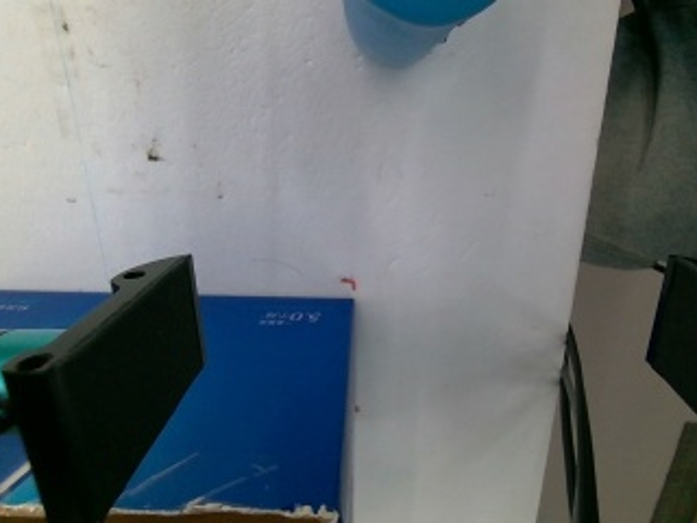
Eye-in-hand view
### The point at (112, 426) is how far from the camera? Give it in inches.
Approximately 3 inches.

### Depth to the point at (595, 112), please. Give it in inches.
Approximately 10 inches.

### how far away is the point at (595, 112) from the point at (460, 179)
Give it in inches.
Approximately 3 inches.

